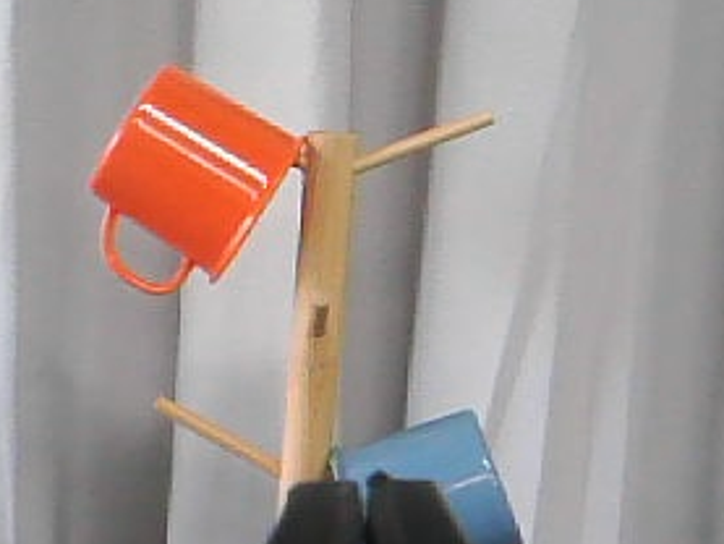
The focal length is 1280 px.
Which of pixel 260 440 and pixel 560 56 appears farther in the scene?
pixel 260 440

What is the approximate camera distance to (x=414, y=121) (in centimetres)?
70.9

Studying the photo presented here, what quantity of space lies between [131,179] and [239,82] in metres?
0.17

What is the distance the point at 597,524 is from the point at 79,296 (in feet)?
1.06

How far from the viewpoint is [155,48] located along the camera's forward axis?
0.72 m

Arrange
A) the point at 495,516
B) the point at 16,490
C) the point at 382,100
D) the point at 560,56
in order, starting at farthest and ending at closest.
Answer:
1. the point at 16,490
2. the point at 382,100
3. the point at 560,56
4. the point at 495,516

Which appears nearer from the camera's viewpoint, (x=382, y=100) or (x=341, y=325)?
(x=341, y=325)

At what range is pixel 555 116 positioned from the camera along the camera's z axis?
26.13 inches

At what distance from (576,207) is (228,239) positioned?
0.740 ft

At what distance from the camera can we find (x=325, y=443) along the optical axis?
58.0cm

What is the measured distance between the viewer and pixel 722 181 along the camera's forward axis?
2.288ft

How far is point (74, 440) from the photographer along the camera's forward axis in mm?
767

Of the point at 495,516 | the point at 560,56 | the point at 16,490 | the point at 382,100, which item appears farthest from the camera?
the point at 16,490

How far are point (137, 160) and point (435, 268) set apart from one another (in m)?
0.23

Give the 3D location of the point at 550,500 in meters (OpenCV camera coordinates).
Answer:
(0.106, 0.128, 0.724)

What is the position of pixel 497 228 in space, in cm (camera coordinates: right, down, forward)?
(7.3, -2.3, 69.1)

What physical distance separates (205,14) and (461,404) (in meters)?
0.26

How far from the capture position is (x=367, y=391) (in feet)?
2.46

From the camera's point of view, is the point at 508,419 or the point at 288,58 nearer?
the point at 288,58

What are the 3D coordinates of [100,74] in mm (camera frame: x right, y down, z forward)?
(-146, -110, 716)

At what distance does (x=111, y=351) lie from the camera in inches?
29.93

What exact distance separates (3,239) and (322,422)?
23.9 centimetres

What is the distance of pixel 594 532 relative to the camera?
73.3cm
